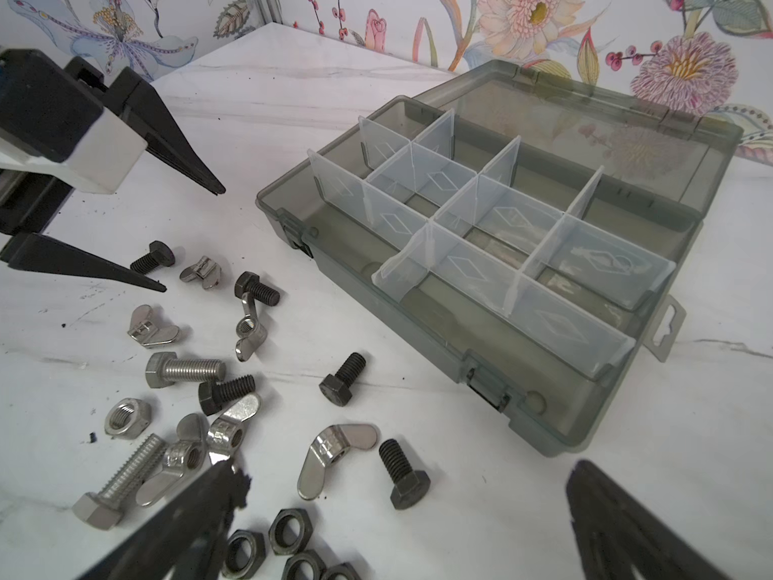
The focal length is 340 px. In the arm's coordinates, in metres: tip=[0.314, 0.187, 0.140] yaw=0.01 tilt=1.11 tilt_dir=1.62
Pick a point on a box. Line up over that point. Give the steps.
Box: pixel (426, 335)
Going straight down, the gripper lands at: (413, 519)
Offset right in the picture ≈ 0.013 m
Offset up in the picture ≈ 0.088 m
Picture right, in the arm's axes = (cos(yaw), sin(yaw)) = (cos(0.01), sin(0.01)) = (1.000, 0.010)
Picture up, in the arm's axes = (-sin(yaw), cos(yaw)) = (-0.010, 1.000)
Move = offset right × picture right + offset up × picture up = 0.013 × (1.000, 0.010) + 0.088 × (-0.010, 1.000) = (0.012, 0.088) m
Target = tip + move = (0.314, 0.187) + (0.012, 0.088) = (0.326, 0.275) m
Distance to move = √(0.012² + 0.088²) = 0.089 m
Lined up already (within 0.02 m)? 0.089 ≥ 0.02, so no
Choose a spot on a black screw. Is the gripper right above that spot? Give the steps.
Black screw: pixel (402, 471)
Going straight down, the gripper lands at: (413, 519)
Offset right in the picture ≈ -0.005 m
Offset up in the picture ≈ 0.021 m
Picture right, in the arm's axes = (cos(yaw), sin(yaw)) = (cos(0.01), sin(0.01)) = (1.000, 0.010)
Picture up, in the arm's axes = (-sin(yaw), cos(yaw)) = (-0.010, 1.000)
Move = offset right × picture right + offset up × picture up = -0.005 × (1.000, 0.010) + 0.021 × (-0.010, 1.000) = (-0.005, 0.021) m
Target = tip + move = (0.314, 0.187) + (-0.005, 0.021) = (0.309, 0.208) m
Distance to move = √((-0.005)² + 0.021²) = 0.022 m
Lined up (within 0.02 m)? 0.022 ≥ 0.02, so no
